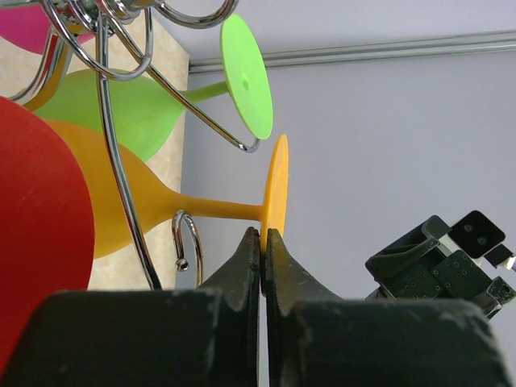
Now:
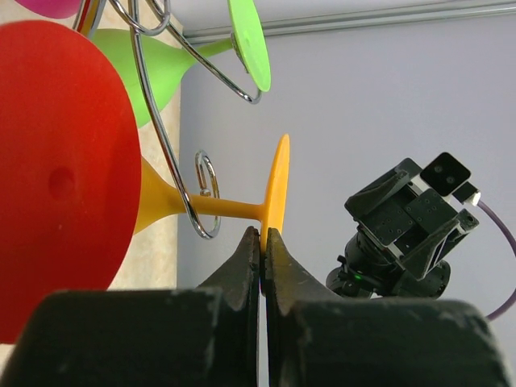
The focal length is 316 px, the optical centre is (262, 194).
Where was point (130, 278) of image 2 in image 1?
hidden
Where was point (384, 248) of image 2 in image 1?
hidden
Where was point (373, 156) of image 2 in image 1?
[380, 189]
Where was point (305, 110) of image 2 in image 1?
[310, 141]
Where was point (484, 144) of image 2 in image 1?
[496, 181]
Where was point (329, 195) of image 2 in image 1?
[334, 229]
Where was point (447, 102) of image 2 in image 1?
[456, 137]
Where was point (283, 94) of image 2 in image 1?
[288, 124]
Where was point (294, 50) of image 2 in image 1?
[300, 81]
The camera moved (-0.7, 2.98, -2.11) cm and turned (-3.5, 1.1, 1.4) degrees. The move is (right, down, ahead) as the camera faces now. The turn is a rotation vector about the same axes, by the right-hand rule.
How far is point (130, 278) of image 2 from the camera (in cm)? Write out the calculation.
Match in image 1: hidden, so can't triangulate
Depth by eye ≈ 62.8 cm
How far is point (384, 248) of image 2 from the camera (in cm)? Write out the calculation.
Match in image 1: hidden, so can't triangulate
Depth by eye ≈ 31.9 cm
